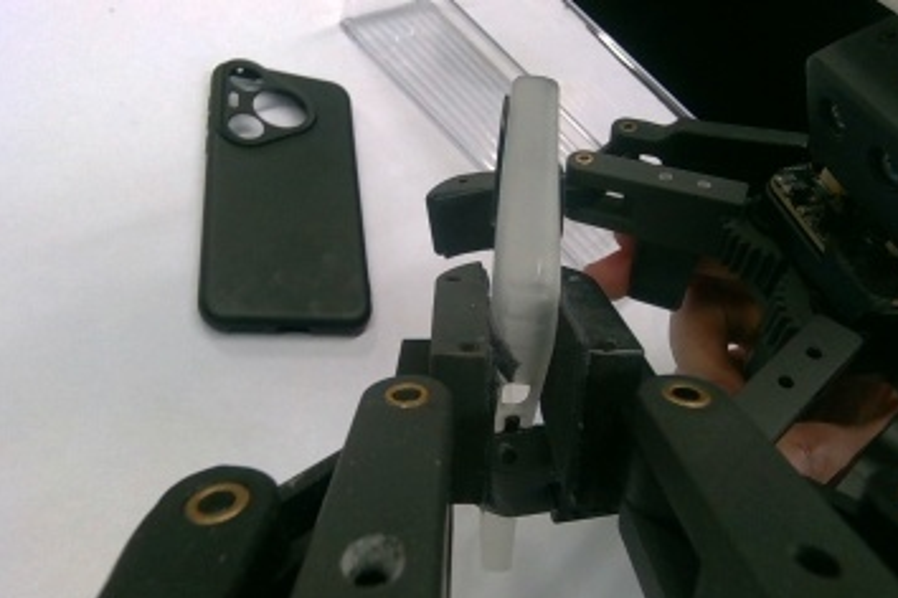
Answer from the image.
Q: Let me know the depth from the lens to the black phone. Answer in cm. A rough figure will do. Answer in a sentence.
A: The z-distance from the camera to the black phone is 27 cm.
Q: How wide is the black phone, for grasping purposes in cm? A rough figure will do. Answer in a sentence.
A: In reality, the black phone is 7 cm wide.
